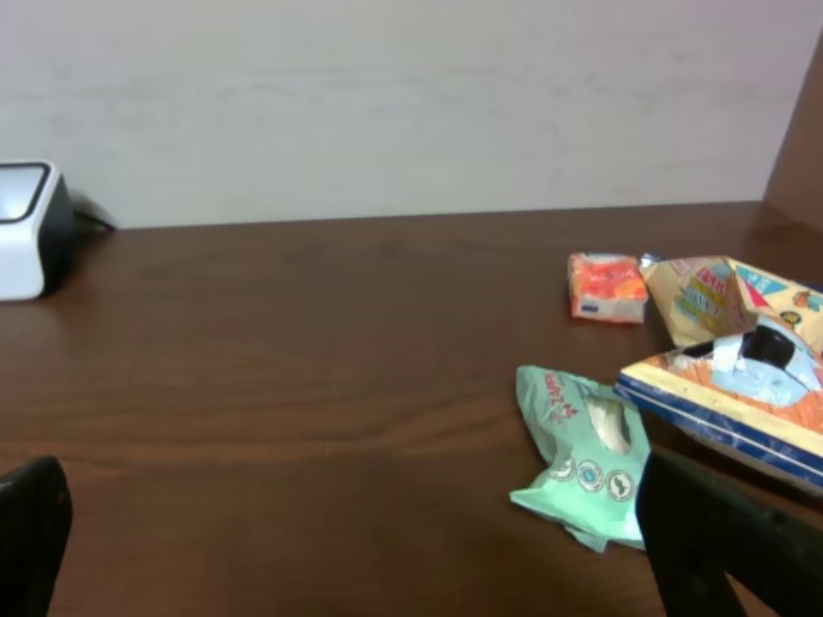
Q: Tell me the sideways distance I'd have to cover to line up with the crinkled teal plastic wipes packet at [585, 427]. A rough figure will do. Say it as you would aloud.
A: twelve centimetres right
Q: how far forward must the claw go to be level with the crinkled teal plastic wipes packet at [585, 427]
A rough figure will do. Say it as you would aloud.
A: sixteen centimetres
Q: Ignoring left-right and up-down, how far ahead of the fingers along the tool axis is the small orange packet at [609, 292]? A rough figure will do. Say it as you would aloud.
A: thirty-three centimetres
Q: Which side would I find the small orange packet at [609, 292] on relative to my fingers, left or right?
A: right
